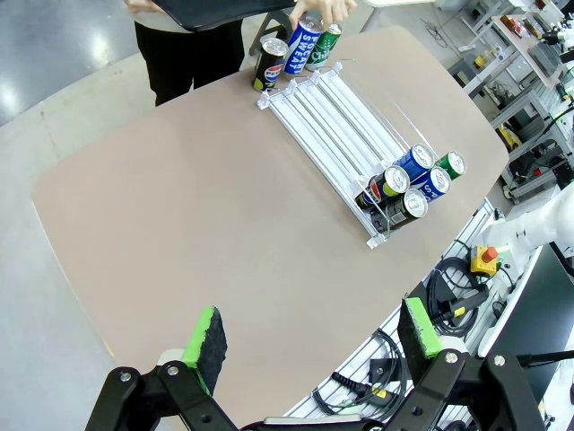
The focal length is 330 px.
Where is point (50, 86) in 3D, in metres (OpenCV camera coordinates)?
(-1.349, -0.759, 1.393)

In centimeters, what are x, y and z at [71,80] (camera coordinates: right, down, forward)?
(-123.1, -79.5, 144.7)

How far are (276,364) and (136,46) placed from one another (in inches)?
76.50

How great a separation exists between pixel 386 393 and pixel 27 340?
1.394m

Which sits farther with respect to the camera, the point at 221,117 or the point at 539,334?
the point at 539,334

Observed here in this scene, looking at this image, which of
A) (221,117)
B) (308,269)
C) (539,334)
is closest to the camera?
(308,269)

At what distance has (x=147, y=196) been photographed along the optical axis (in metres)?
0.526

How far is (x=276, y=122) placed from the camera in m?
0.648

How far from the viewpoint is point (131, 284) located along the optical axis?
0.476 m

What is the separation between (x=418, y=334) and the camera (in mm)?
107

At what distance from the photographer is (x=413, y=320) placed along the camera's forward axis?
115 millimetres

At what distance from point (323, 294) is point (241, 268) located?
0.153 m

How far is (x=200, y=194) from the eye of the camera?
1.823ft

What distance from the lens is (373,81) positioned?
782 millimetres

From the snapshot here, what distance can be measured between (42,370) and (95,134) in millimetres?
1149

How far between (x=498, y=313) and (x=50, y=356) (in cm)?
169.0

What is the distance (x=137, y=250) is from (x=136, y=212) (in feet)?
0.215

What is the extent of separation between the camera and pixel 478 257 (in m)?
0.818

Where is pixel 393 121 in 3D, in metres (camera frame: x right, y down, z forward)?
(0.265, -0.242, 0.753)

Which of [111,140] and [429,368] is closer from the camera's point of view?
[429,368]

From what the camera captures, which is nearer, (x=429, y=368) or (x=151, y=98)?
(x=429, y=368)

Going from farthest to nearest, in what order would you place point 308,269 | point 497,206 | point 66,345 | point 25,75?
point 497,206 → point 25,75 → point 66,345 → point 308,269

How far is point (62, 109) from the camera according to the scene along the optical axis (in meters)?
1.381
